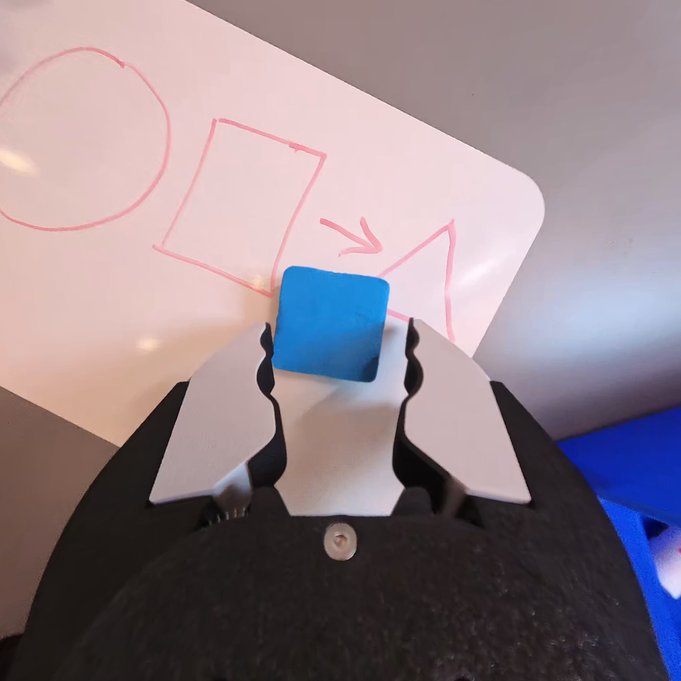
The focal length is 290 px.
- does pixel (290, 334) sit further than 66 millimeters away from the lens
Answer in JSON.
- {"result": true}
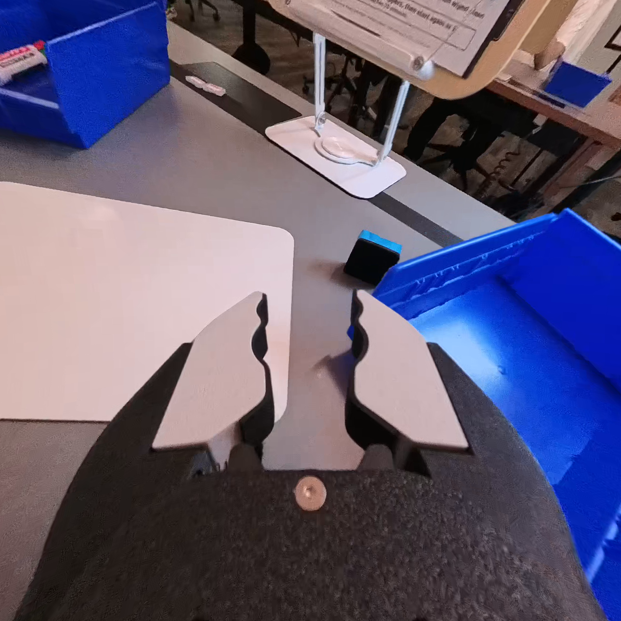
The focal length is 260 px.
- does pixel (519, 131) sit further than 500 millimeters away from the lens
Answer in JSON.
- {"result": true}
